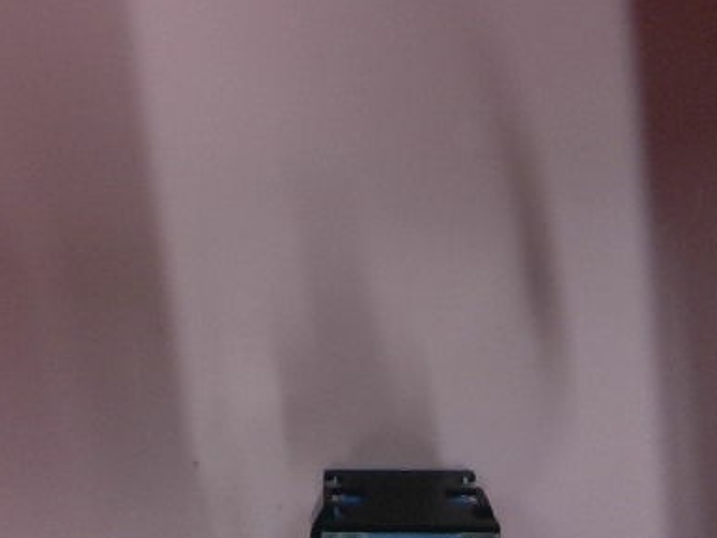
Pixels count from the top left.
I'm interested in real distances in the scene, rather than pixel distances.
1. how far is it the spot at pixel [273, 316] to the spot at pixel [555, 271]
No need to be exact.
59 millimetres.
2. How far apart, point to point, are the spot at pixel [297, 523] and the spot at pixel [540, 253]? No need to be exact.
77 millimetres.
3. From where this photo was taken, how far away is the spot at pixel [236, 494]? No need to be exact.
186 millimetres.
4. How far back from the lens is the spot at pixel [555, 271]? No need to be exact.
180 millimetres.
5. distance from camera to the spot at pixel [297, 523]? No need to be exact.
188 millimetres.
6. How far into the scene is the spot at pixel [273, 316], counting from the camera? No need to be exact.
179 millimetres.
